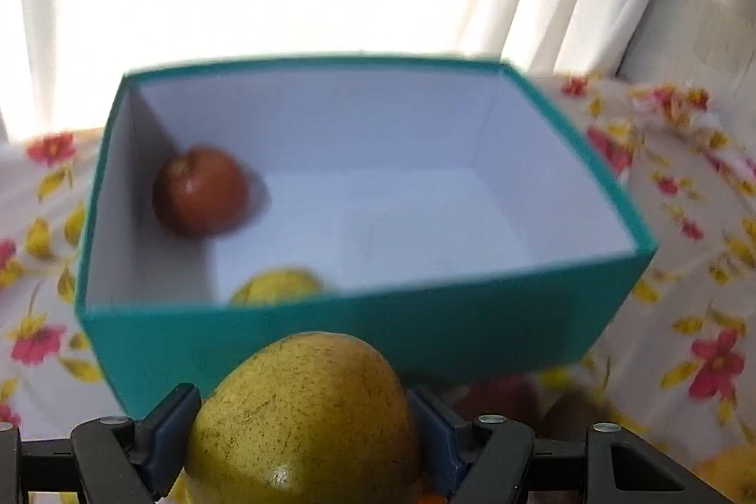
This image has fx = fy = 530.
Scanning the photo from top to bottom, which of the yellow-green pear or the red-brown fruit at (199,188) would you reach last? Answer: the yellow-green pear
Placing a thin print of this photo face up on a lightbox and looking down, which side would the red-brown fruit at (199,188) appear on: left or right? Answer: left
If the camera were focused on the red-brown fruit at (199,188), would switching to the yellow-green pear mean focusing farther away? Answer: no
If a point cloud filter discards everything nearer than a cutoff distance, which of the red-brown fruit at (199,188) or the yellow-green pear could survive while the other is cut? Answer: the red-brown fruit
